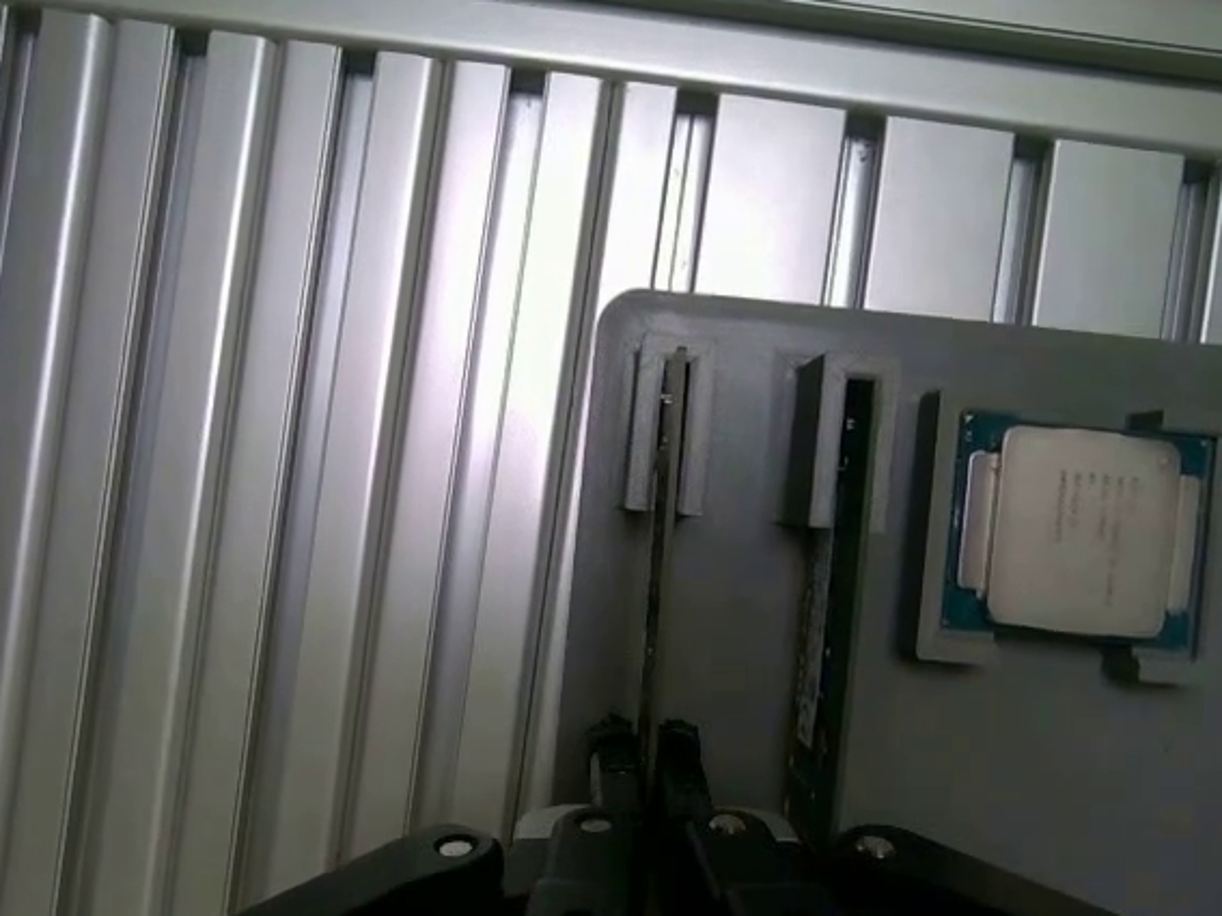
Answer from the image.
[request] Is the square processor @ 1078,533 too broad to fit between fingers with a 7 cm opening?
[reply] No
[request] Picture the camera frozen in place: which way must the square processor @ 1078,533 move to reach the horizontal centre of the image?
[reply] Left
